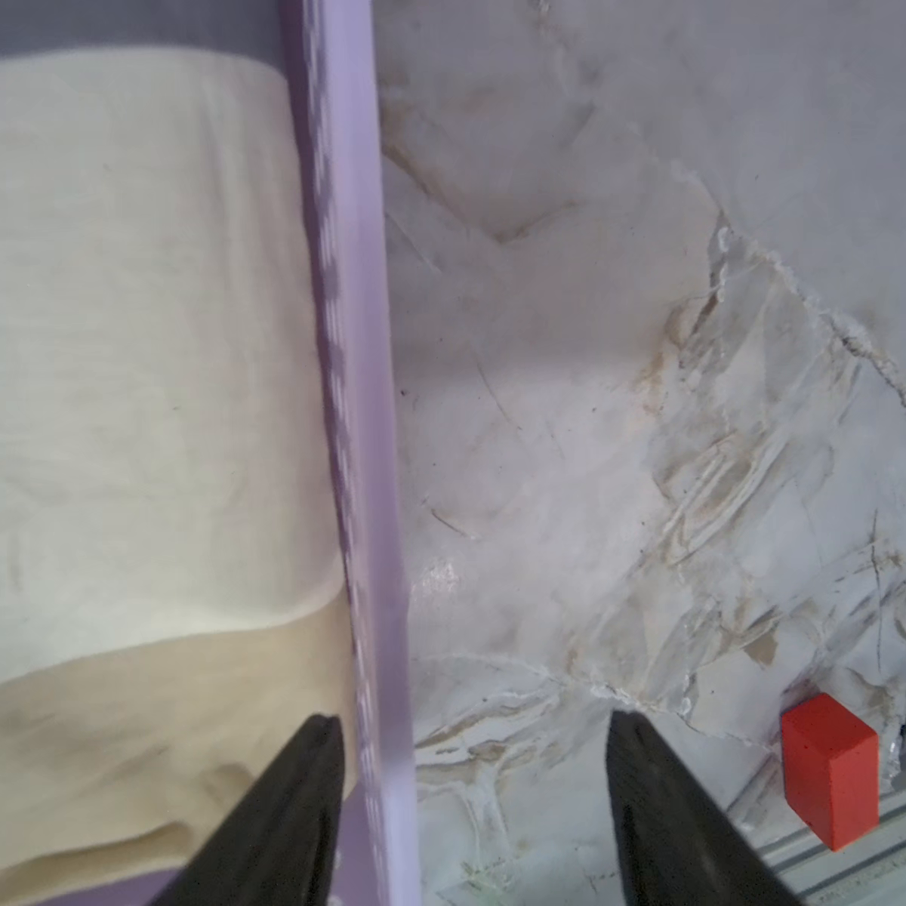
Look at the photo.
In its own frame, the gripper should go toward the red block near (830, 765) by 16 cm right and 14 cm down.
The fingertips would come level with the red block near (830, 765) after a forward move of 9 cm.
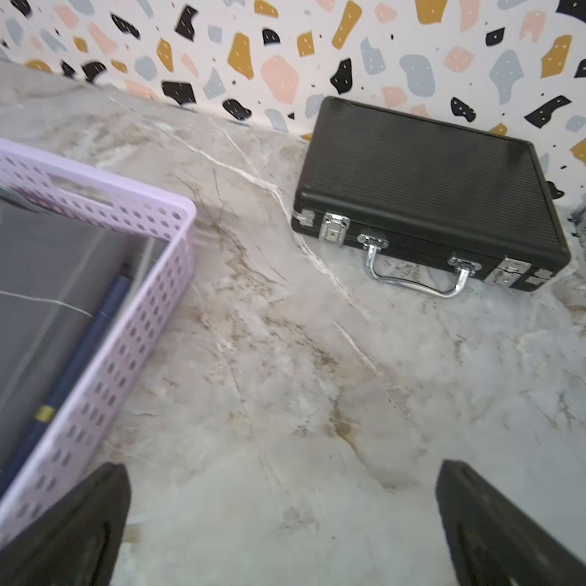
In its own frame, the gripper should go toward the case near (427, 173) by 16 cm right and 3 cm up.
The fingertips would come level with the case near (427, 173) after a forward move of 34 cm.
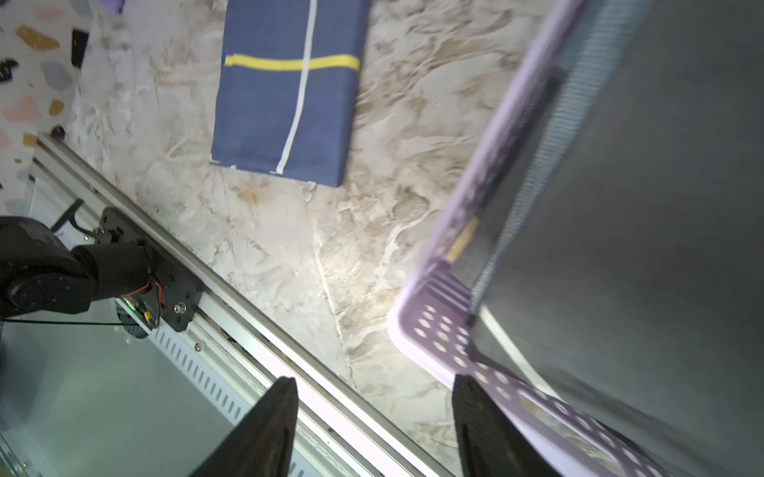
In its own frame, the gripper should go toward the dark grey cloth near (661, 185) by 15 cm right and 5 cm up.
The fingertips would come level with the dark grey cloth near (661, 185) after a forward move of 8 cm.
